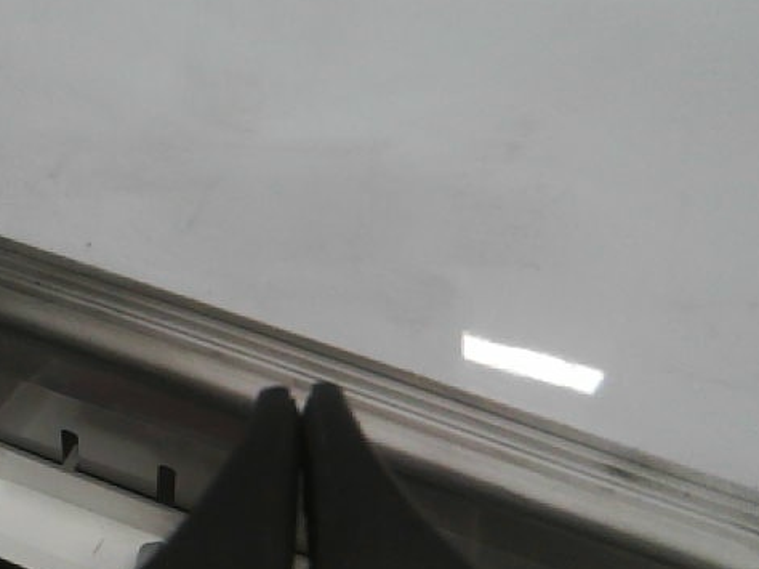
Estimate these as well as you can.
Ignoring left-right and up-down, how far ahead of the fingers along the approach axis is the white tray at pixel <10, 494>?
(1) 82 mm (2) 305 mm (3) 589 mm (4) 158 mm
4
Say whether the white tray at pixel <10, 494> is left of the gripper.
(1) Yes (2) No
1
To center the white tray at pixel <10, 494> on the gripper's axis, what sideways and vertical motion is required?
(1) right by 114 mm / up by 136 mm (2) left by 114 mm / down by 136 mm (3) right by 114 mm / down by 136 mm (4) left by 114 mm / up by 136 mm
2
